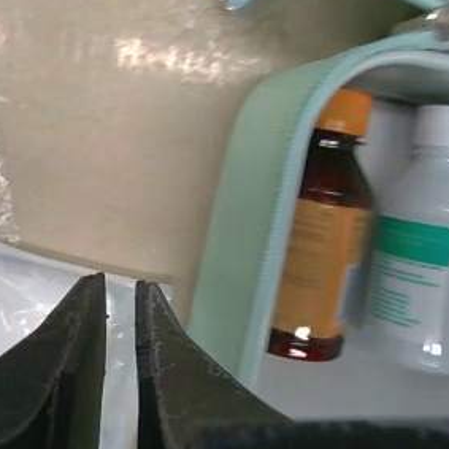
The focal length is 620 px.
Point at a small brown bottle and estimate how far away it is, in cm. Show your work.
Pixel: (318, 295)
Edge pixels: (304, 359), (357, 93)
Size in pixels = sqrt((357 - 304)**2 + (359 - 93)**2) = 271 px
Actual size ~ 9.7 cm
Distance from the camera = focal length * actual size / size in pixels = 620 * 9.7 / 271 = 22.2 cm
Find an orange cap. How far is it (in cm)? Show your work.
Pixel: (345, 113)
Edge pixels: (340, 132), (349, 89)
Size in pixels = sqrt((349 - 340)**2 + (132 - 89)**2) = 44 px
Actual size ~ 1.6 cm
Distance from the camera = focal length * actual size / size in pixels = 620 * 1.6 / 44 = 22.5 cm
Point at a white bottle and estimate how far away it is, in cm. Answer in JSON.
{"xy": [440, 210], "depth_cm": 22.2}
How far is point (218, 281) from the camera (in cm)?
22.9
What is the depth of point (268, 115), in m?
0.207
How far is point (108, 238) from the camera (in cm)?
26.2
